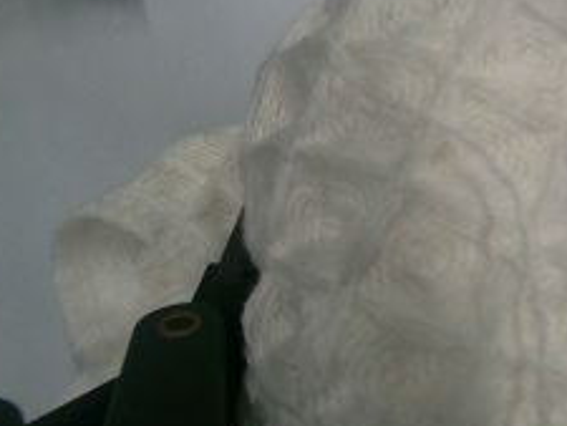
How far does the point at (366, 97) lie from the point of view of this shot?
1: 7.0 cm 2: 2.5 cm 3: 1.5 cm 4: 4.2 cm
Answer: 1: 7.0 cm
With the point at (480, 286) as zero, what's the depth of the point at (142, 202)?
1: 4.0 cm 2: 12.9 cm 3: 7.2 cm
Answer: 1: 4.0 cm
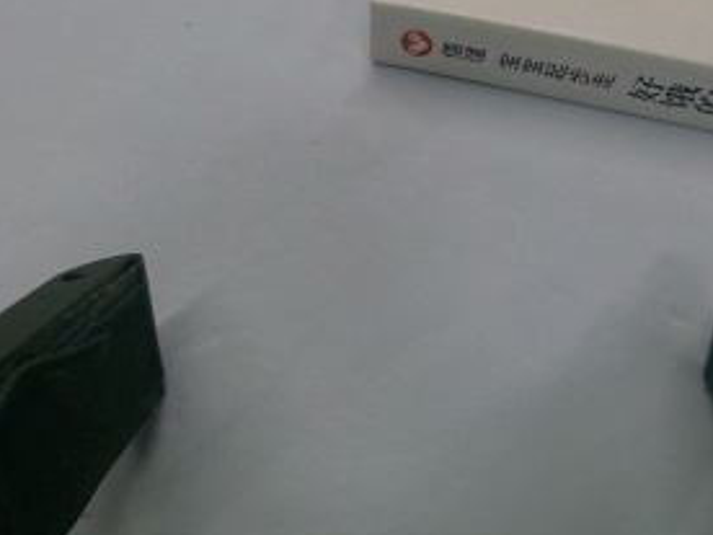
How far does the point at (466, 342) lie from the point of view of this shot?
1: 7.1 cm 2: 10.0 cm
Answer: 2: 10.0 cm
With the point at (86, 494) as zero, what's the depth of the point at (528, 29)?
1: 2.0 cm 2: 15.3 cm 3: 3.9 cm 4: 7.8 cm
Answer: 3: 3.9 cm
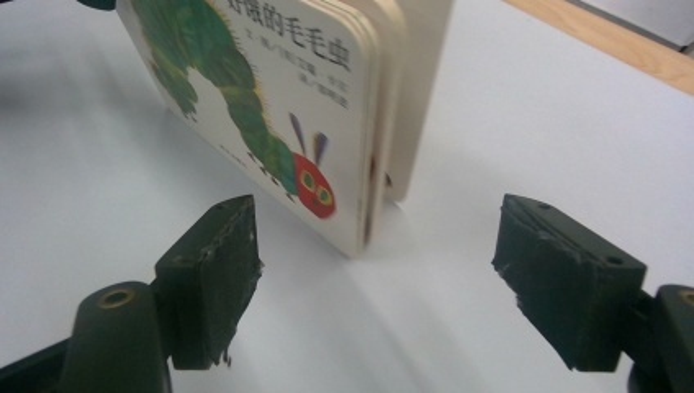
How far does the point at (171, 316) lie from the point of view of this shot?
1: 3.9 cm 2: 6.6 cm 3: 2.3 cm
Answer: 2: 6.6 cm
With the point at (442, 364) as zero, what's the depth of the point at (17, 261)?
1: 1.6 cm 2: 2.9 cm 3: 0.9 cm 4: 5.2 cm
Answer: 2: 2.9 cm
